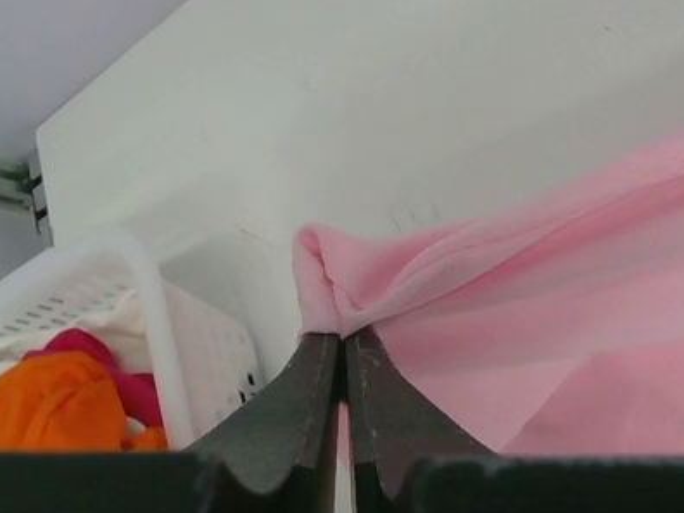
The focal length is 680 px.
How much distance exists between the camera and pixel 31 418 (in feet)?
0.907

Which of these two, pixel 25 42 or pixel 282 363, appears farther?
pixel 25 42

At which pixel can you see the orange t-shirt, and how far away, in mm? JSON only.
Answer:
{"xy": [35, 410], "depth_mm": 277}

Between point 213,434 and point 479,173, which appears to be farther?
point 479,173

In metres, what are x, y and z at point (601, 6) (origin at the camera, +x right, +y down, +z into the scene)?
(0.117, -0.113, 0.303)

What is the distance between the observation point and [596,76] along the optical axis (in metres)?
0.299

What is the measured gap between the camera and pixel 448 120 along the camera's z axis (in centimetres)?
33.8

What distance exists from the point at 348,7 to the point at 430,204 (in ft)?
0.430

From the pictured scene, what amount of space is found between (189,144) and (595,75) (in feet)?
0.835

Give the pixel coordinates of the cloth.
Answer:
(622,261)

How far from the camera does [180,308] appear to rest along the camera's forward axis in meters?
0.313

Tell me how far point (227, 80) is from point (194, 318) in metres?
0.177

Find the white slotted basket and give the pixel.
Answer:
(121, 289)

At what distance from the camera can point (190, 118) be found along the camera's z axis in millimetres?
443

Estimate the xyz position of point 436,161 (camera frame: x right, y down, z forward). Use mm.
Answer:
(47, -47, 338)

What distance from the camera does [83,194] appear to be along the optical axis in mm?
495

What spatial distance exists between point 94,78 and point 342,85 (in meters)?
0.228

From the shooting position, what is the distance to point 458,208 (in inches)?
12.90

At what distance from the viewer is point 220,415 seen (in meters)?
0.307

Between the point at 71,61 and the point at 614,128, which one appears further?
the point at 71,61
